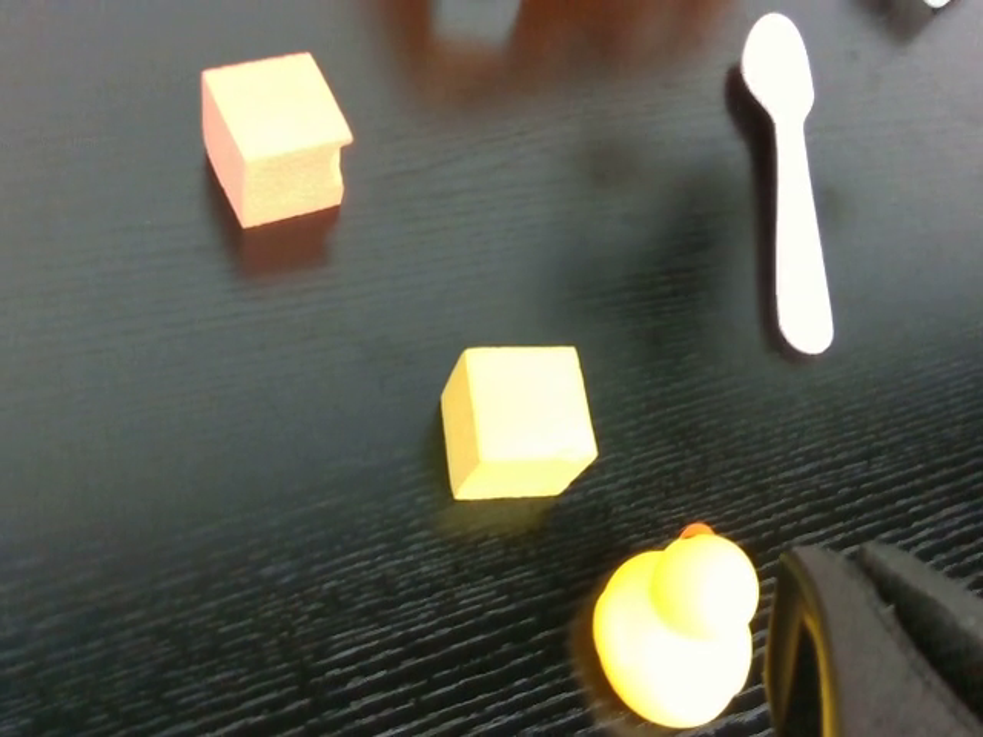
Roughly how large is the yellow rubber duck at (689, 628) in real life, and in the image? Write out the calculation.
True span: about 5.0 cm
Opposite edges: (607, 674), (757, 591)
Span in the image = sqrt((757 - 607)^2 + (674 - 591)^2) = 171 px
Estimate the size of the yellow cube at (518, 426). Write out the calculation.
True span: about 4.9 cm
Opposite edges: (515, 347), (522, 496)
Span in the image = sqrt((522 - 515)^2 + (496 - 347)^2) = 149 px
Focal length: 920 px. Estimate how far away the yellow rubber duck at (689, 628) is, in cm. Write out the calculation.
Depth = focal length * true span / span in the image = 920 * 5.0 / 171 = 26.9 cm
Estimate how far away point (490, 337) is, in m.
0.331
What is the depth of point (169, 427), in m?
0.286
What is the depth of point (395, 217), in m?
0.345
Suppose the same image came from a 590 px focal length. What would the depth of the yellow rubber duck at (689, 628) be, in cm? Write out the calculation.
Depth = focal length * true span / span in the image = 590 * 5.0 / 171 = 17.3 cm
